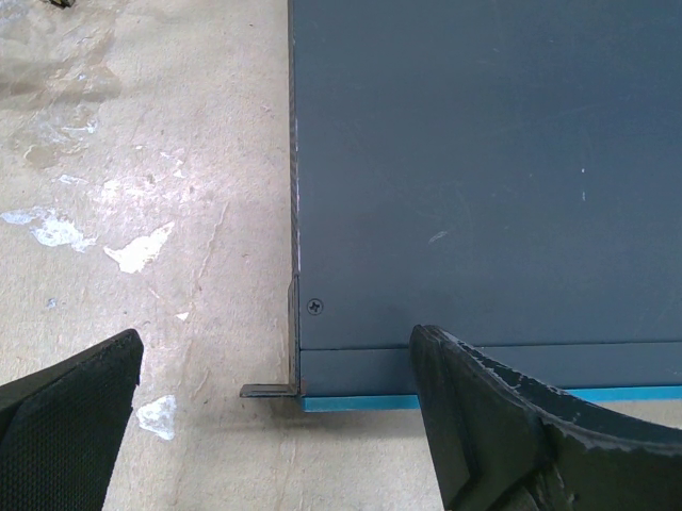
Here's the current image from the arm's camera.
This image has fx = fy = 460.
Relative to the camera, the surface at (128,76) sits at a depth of 8.3 in.
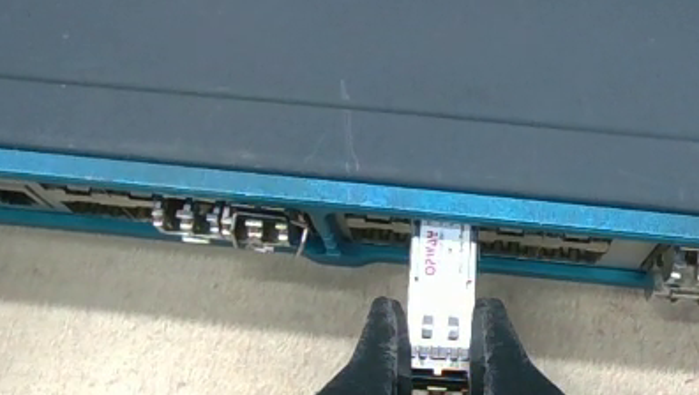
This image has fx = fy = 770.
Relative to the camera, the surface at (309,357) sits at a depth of 7.2 in.
